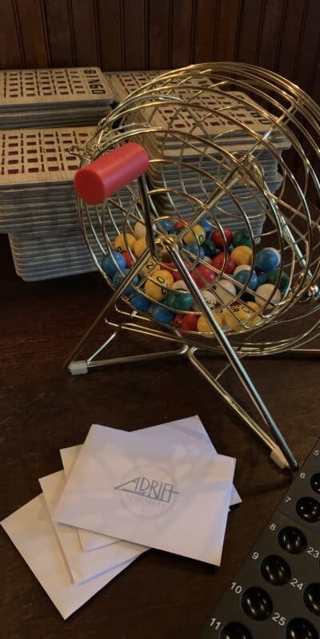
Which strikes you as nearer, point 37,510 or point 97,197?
point 97,197

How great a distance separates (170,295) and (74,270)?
0.22 metres

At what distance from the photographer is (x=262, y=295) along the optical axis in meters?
0.57

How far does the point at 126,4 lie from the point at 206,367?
627 millimetres

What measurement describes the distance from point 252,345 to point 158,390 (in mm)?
124

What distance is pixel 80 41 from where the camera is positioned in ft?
2.79

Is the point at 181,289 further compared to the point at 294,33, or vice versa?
the point at 294,33

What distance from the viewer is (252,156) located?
0.57 meters

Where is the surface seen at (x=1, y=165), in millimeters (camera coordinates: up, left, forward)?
(201, 207, 657)

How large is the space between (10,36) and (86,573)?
0.79m

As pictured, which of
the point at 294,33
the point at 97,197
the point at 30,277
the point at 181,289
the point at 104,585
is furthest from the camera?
the point at 294,33

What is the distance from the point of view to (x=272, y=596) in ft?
1.20

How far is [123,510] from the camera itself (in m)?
0.46

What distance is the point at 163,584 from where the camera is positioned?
16.8 inches

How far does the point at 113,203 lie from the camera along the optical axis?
2.09ft

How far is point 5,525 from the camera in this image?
0.46 meters

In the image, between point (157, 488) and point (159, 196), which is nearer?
point (157, 488)

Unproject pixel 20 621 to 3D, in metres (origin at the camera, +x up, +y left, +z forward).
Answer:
(-0.24, 0.11, 0.40)

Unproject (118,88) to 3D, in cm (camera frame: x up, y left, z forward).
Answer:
(38, 7, 82)

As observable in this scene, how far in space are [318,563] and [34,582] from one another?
232 mm

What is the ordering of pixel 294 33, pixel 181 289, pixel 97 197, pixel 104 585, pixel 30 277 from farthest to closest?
pixel 294 33
pixel 30 277
pixel 181 289
pixel 104 585
pixel 97 197

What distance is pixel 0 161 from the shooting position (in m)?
0.67

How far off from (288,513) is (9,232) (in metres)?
0.47
